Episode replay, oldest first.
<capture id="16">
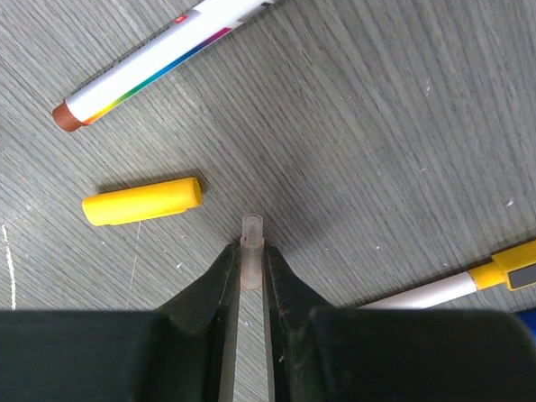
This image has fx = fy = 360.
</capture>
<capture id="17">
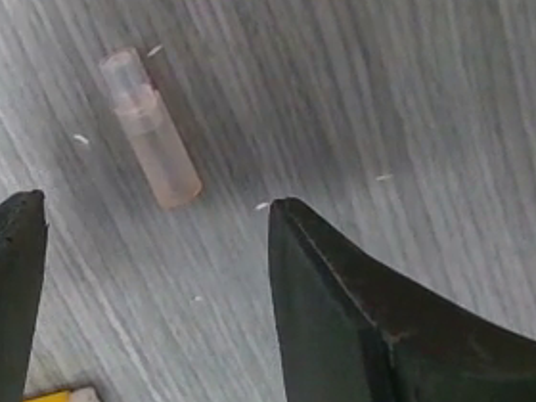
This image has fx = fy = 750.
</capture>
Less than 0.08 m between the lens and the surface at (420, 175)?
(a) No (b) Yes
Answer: (a) No
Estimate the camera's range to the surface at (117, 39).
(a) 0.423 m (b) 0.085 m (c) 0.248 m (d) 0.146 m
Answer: (d) 0.146 m
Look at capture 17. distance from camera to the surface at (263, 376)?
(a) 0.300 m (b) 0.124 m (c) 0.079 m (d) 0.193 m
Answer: (d) 0.193 m
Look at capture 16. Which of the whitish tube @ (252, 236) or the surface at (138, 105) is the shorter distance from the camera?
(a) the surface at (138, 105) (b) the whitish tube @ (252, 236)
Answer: (a) the surface at (138, 105)
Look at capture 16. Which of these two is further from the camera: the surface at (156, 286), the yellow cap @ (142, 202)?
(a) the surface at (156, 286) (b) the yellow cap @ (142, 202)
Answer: (a) the surface at (156, 286)
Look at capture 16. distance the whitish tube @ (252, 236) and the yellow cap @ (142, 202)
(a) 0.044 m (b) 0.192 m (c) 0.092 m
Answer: (a) 0.044 m
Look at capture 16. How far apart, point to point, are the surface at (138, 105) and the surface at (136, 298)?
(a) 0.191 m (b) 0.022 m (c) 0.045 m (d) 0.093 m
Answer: (d) 0.093 m
